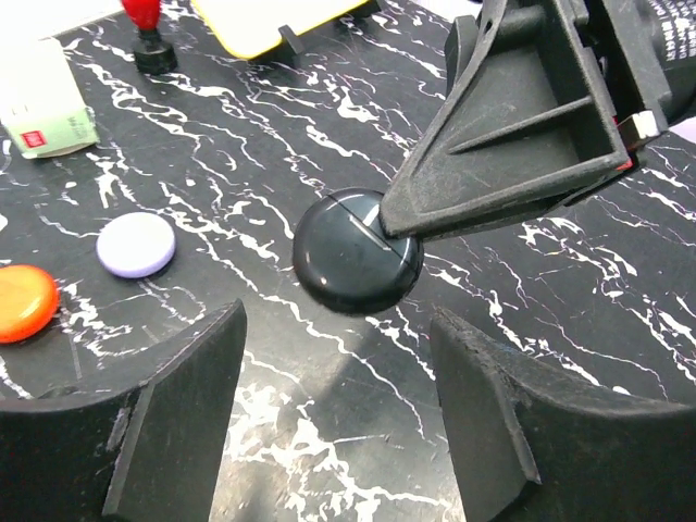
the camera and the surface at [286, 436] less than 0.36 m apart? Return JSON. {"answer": true}
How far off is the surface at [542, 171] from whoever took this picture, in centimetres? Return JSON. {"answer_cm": 14.9}
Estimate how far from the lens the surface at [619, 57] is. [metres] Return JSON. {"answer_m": 0.148}
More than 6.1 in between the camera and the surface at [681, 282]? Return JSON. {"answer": true}
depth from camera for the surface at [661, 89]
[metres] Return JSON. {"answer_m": 0.141}
